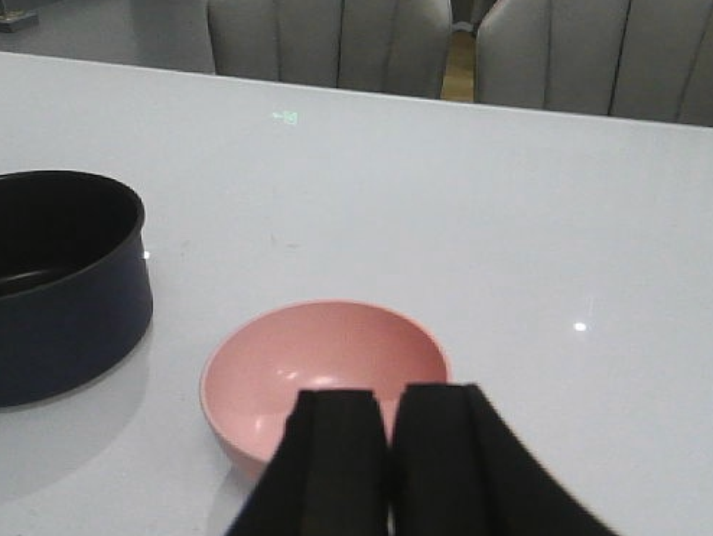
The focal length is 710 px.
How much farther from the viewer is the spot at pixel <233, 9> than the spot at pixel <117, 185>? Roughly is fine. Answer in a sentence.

It's 844 millimetres deeper.

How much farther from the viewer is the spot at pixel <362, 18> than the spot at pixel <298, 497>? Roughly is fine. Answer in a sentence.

It's 1290 millimetres deeper.

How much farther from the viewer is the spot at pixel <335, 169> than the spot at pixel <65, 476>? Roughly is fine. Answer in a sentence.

It's 342 millimetres deeper.

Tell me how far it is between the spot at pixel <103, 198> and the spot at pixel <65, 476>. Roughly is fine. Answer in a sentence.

It's about 208 millimetres.

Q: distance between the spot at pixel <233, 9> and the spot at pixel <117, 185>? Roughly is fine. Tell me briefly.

Roughly 951 millimetres.

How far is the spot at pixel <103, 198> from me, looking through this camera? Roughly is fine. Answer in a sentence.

Its depth is about 526 millimetres.

